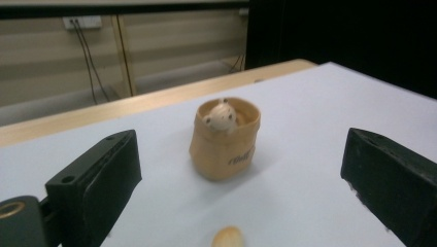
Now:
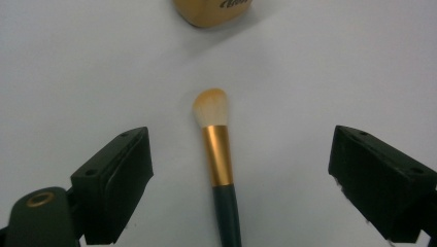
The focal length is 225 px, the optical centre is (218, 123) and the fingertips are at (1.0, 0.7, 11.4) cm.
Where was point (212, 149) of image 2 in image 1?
out of view
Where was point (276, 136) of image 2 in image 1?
out of view
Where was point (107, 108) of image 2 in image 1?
out of view
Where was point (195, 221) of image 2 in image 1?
out of view
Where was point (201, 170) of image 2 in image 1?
out of view
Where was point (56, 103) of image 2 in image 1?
out of view
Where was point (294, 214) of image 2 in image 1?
out of view
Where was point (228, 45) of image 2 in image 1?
[238, 192]
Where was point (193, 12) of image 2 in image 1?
[208, 170]
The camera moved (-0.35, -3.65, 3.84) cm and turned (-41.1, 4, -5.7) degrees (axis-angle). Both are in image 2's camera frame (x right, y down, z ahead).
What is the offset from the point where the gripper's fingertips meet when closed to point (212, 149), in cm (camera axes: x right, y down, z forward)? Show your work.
Same point in image 1: out of view, so can't triangulate
Depth: about 17.1 cm
Right of the camera = (x - centre x) * depth / focal length = (212 - 218) * 17.1 / 225 = -0.5 cm
Down from the camera = (y - centre y) * depth / focal length = (149 - 123) * 17.1 / 225 = 2.0 cm
Offset = (right, down, depth) - fingertips = (-0.5, 2.0, 17.1) - (1.0, 0.7, 11.4) = (-1.5, 1.3, 5.7) cm
Would closing now pinch that exact spot? no
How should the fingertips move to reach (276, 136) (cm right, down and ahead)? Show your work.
Same point in image 1: out of view, so can't triangulate
Depth: about 20.0 cm
Right of the camera = (x - centre x) * depth / focal length = (276 - 218) * 20.0 / 225 = 5.2 cm
Down from the camera = (y - centre y) * depth / focal length = (136 - 123) * 20.0 / 225 = 1.2 cm
Offset = (right, down, depth) - fingertips = (5.2, 1.2, 20.0) - (1.0, 0.7, 11.4) = (4.2, 0.5, 8.6) cm
Would closing now pinch that exact spot? no
